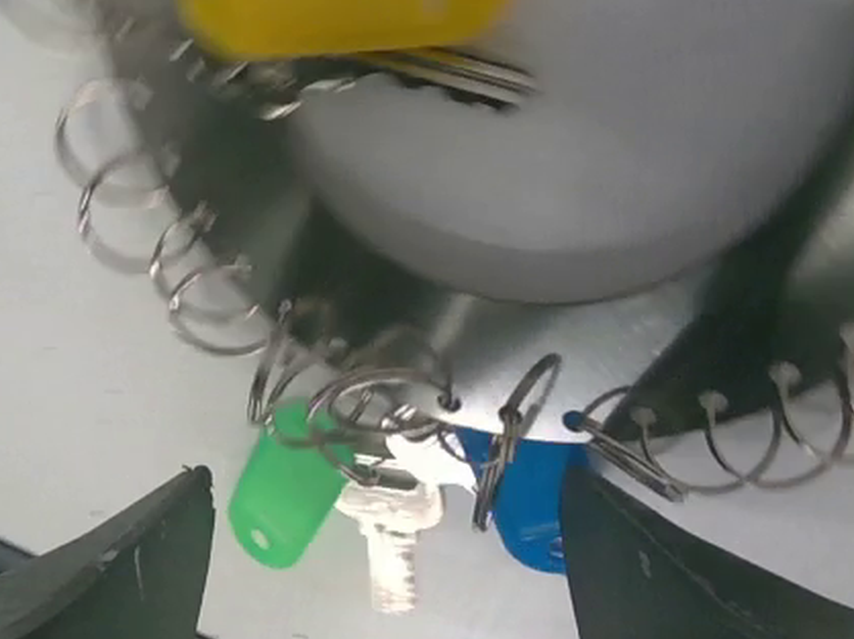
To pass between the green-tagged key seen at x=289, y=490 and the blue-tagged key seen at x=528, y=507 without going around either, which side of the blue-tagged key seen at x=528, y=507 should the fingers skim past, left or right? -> Left.
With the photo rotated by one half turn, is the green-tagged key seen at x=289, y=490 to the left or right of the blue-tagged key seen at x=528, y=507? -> Right.
